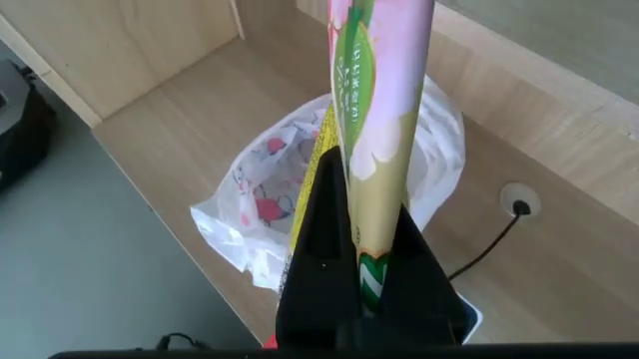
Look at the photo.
**Question:** More than 90 cm between the camera and the spot at pixel (292,186)?
A. No
B. Yes
**Answer:** A

**Question:** Is the spot at pixel (305,159) at less than 100 cm from the camera?
A. No
B. Yes
**Answer:** B

**Question:** How far does the spot at pixel (292,186) sit from the spot at pixel (305,159)?
A. 1.3 cm
B. 4.7 cm
C. 3.1 cm
D. 2.0 cm
**Answer:** B

